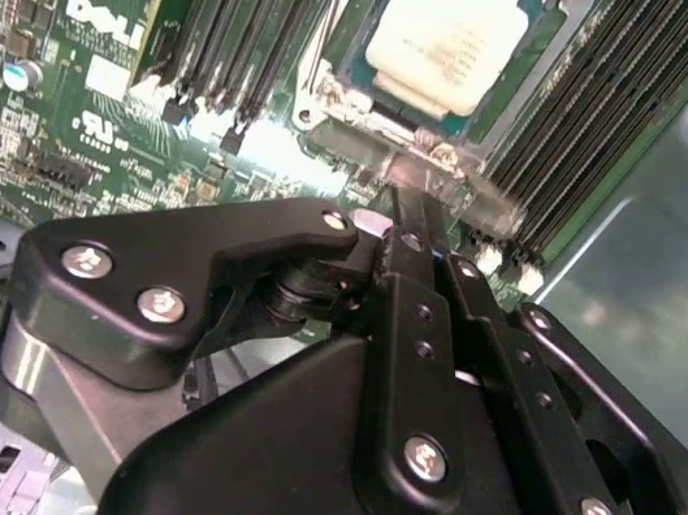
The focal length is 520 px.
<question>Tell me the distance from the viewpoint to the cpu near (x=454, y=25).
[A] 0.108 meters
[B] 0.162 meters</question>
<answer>[B] 0.162 meters</answer>
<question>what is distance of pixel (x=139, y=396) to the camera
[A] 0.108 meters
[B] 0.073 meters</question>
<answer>[B] 0.073 meters</answer>
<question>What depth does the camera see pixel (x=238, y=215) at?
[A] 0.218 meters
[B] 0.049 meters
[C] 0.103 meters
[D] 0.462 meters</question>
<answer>[C] 0.103 meters</answer>
